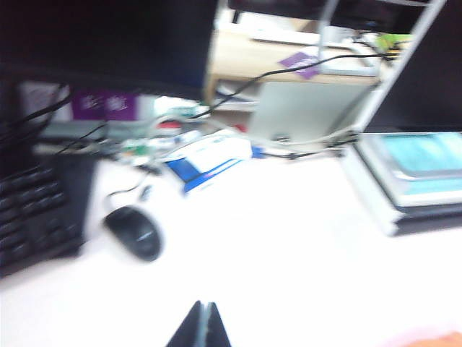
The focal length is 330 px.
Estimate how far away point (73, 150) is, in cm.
60.3
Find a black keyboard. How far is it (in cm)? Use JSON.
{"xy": [44, 198], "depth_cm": 48.6}
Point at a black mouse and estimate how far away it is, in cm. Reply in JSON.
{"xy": [137, 231], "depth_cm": 50.1}
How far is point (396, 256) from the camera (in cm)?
62.4
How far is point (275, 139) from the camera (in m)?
0.759
